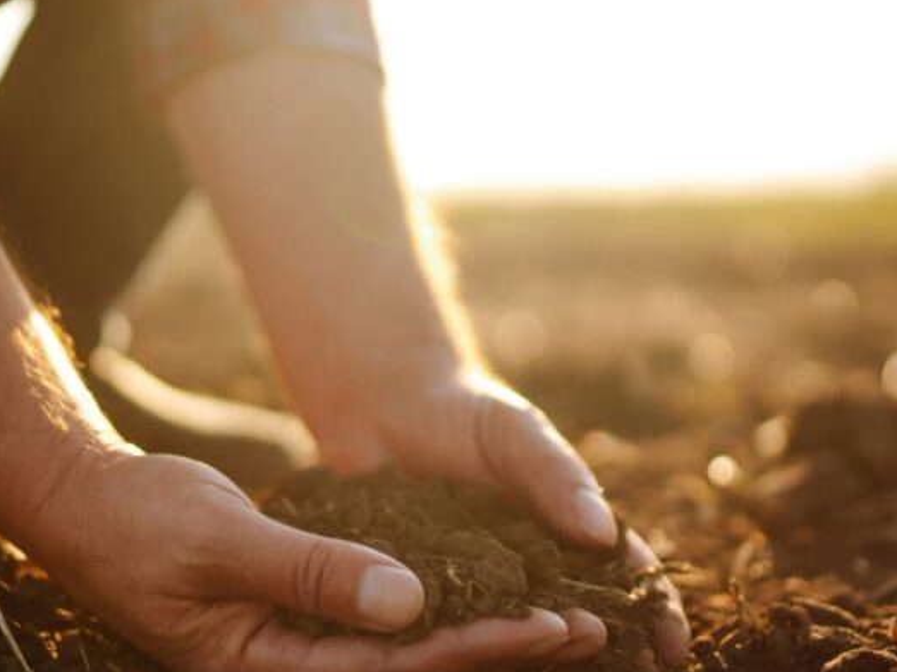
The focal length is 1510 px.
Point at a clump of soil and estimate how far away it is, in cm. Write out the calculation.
Pixel: (468, 554)
Endpoints: (275, 494), (655, 610)
Size in the image = sqrt((655 - 275)**2 + (610 - 494)**2) = 397 px
Physical size ~ 12.0 cm
Depth = focal length * physical size / size in the image = 1510 * 12.0 / 397 = 45.6 cm
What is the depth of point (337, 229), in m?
0.564
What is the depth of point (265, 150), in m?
0.565
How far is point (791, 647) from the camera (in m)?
0.467
